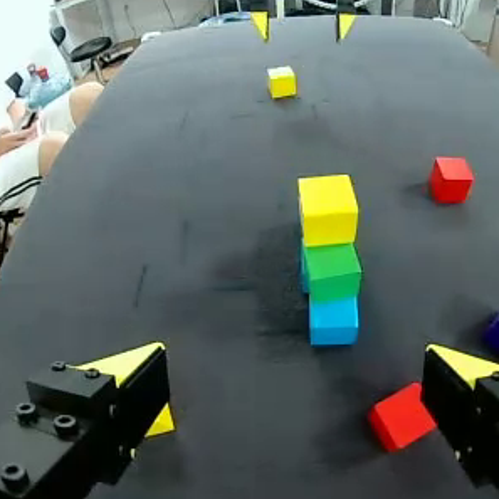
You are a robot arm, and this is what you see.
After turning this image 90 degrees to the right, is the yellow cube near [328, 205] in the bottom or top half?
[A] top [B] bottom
B
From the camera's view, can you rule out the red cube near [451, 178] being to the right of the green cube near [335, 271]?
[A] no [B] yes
A
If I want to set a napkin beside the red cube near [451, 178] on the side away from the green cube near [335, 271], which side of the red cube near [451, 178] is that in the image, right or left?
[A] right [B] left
A
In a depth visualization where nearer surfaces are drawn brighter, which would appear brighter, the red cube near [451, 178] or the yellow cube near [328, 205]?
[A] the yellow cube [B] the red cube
A
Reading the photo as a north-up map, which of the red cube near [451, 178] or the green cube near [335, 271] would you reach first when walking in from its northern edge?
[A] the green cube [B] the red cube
B
